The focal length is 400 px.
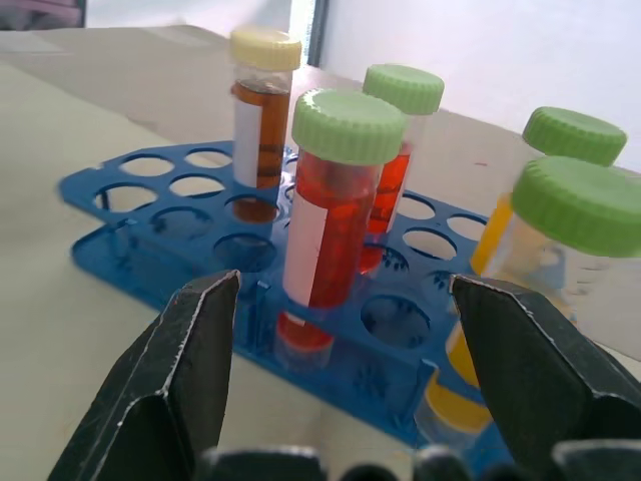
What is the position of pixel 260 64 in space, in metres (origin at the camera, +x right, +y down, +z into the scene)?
(-0.026, -0.084, 0.187)

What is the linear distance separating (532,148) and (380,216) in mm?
74

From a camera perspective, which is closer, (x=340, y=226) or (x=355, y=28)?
(x=340, y=226)

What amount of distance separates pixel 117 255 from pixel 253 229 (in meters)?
0.077

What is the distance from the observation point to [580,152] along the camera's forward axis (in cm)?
15.0

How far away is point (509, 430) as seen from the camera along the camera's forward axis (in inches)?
3.01

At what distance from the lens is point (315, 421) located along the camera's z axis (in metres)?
0.170

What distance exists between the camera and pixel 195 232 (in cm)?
19.0

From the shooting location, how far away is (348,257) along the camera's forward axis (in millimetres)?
144

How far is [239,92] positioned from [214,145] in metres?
0.063

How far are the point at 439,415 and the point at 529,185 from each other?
9.6cm

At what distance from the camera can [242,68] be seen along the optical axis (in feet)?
0.617

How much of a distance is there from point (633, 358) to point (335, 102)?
0.246 metres

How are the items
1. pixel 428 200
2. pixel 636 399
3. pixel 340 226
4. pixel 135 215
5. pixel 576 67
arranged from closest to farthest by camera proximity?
pixel 636 399
pixel 340 226
pixel 135 215
pixel 428 200
pixel 576 67

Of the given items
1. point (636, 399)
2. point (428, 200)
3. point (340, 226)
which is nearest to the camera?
point (636, 399)

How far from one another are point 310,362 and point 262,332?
0.98 inches

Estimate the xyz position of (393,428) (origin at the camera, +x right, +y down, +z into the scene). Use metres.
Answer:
(0.033, 0.079, 0.165)

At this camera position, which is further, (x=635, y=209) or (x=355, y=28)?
(x=355, y=28)

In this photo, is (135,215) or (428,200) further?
(428,200)

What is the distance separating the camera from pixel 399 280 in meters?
0.184

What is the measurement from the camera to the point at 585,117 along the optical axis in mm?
161

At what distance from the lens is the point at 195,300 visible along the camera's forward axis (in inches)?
3.00

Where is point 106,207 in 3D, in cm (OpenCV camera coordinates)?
(-11.2, -1.7, 20.9)
